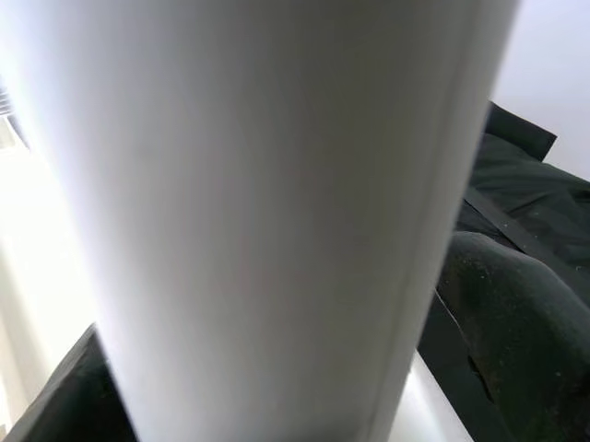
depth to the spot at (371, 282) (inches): 2.4
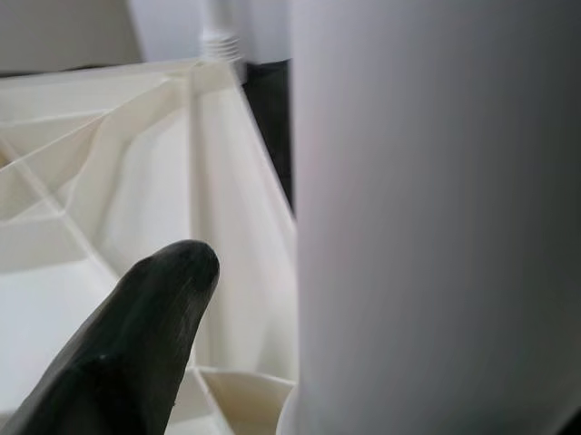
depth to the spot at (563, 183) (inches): 1.7
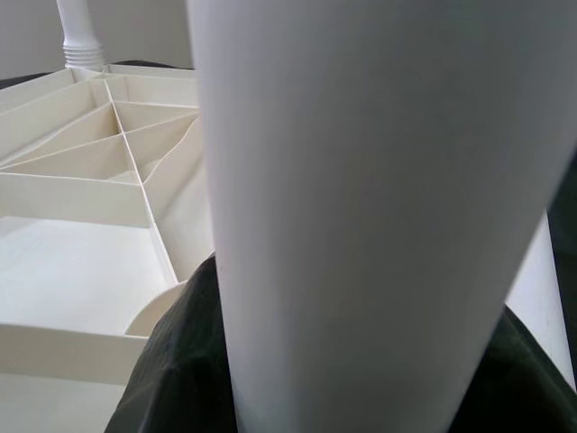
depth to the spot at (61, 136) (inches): 11.4
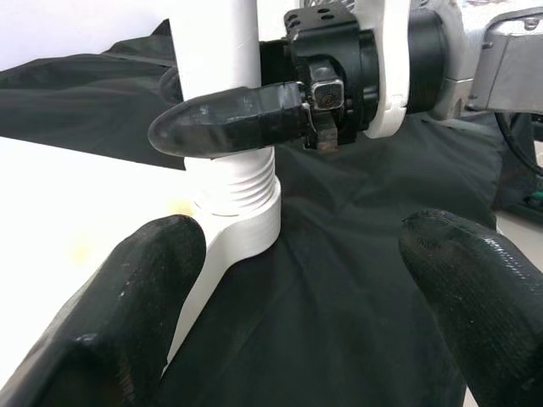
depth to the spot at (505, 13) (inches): 5.6
